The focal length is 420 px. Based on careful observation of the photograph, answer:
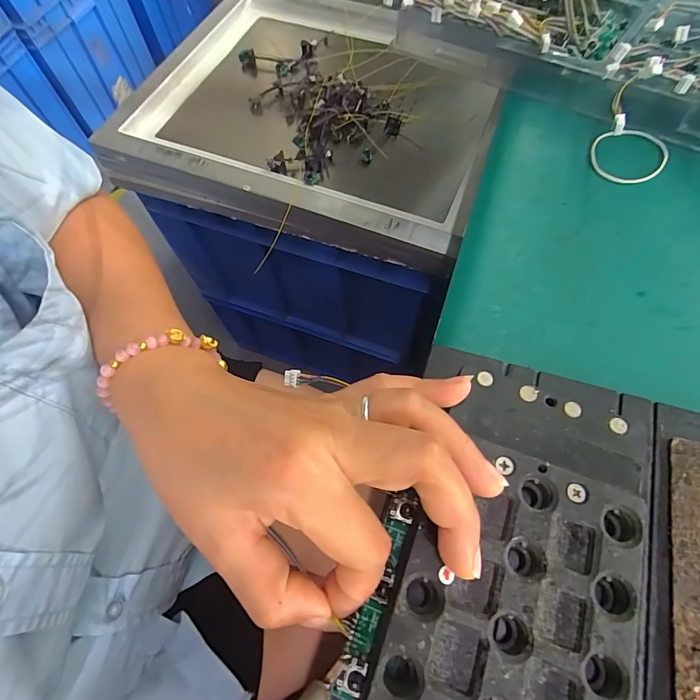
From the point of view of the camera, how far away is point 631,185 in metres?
0.295

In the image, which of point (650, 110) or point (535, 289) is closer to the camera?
point (535, 289)

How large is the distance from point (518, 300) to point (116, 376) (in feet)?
0.732

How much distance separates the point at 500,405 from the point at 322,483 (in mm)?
94

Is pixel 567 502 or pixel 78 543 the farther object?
pixel 78 543

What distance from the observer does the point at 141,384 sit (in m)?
0.186

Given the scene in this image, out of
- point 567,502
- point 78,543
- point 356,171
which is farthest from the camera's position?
point 356,171

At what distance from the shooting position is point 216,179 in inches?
20.00

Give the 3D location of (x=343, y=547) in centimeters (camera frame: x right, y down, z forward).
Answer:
(-0.2, 6.8, 14.6)

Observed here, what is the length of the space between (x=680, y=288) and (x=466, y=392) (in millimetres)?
170

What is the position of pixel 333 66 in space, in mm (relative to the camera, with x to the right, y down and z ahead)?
(-24, -423, 627)

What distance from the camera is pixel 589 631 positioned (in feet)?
0.495

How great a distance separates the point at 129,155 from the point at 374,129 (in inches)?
12.41

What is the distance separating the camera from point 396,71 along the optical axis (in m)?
0.608

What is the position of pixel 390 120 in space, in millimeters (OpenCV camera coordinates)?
(53, -299, 549)

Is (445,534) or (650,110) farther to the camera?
(650,110)

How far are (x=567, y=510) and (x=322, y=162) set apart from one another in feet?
1.620

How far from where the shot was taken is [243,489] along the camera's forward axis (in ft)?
0.483

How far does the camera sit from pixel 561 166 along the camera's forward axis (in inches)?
12.04

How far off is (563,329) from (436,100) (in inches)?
18.43

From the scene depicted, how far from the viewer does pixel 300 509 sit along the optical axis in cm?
14.4

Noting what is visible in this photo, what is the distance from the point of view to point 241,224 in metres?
0.566

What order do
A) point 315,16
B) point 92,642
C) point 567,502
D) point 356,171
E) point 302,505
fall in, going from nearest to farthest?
point 302,505 → point 567,502 → point 92,642 → point 356,171 → point 315,16
